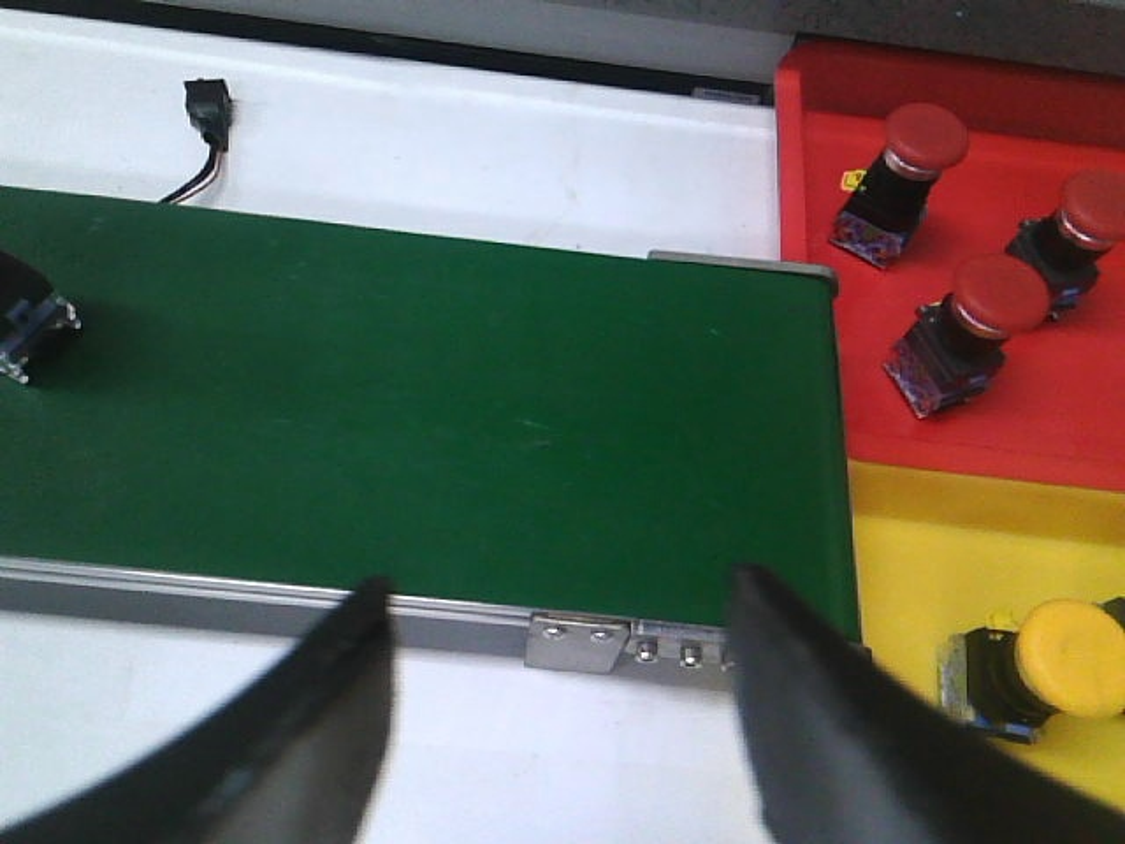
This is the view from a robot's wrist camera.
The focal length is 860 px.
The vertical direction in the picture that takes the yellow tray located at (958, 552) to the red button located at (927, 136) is up.
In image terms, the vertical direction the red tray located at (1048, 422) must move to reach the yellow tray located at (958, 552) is down.
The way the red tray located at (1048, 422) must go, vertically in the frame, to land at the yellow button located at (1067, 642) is down.
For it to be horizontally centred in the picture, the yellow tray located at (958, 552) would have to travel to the left.
